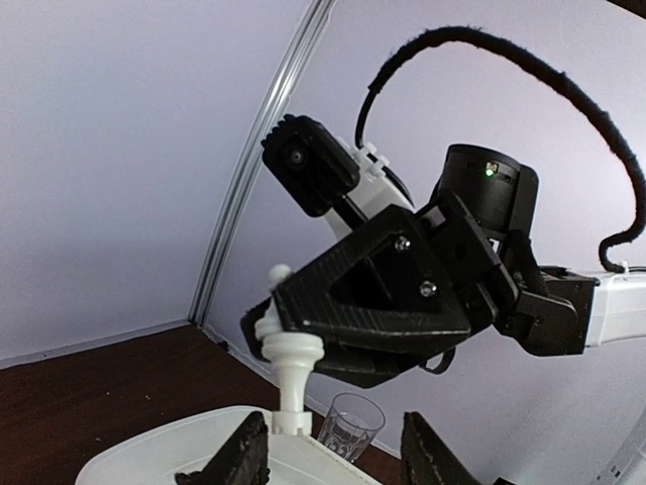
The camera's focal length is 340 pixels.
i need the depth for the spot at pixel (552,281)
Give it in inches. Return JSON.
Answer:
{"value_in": 7.8}
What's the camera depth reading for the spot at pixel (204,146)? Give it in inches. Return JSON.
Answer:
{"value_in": 21.7}
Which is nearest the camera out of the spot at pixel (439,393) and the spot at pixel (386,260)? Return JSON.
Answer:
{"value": "spot at pixel (386,260)"}
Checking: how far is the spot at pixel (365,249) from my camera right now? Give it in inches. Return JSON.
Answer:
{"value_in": 4.9}
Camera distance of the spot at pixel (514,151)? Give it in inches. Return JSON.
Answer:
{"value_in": 18.9}
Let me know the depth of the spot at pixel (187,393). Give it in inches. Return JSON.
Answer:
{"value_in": 18.0}
